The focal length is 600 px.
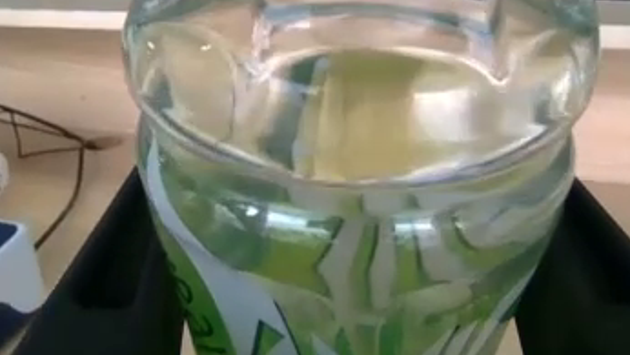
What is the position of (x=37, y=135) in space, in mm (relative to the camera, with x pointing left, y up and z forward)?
(364, 55, 767)

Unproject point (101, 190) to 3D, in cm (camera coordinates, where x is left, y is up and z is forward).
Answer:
(22.9, -1.3, 63.2)

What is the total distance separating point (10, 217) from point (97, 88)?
25.3cm

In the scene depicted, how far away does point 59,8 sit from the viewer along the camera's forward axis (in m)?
0.625

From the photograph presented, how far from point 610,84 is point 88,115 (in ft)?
2.059

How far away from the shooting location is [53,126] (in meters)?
0.759

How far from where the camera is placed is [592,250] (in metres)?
0.091

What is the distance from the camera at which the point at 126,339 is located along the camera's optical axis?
0.245 ft

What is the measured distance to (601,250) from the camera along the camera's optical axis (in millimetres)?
90

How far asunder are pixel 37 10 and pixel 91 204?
0.726ft

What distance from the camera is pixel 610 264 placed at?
8.8 centimetres

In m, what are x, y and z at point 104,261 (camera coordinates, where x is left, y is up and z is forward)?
(0.031, -0.012, 0.087)

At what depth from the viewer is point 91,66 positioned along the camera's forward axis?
761mm

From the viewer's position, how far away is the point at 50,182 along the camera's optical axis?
0.646 m

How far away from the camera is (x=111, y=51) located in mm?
741
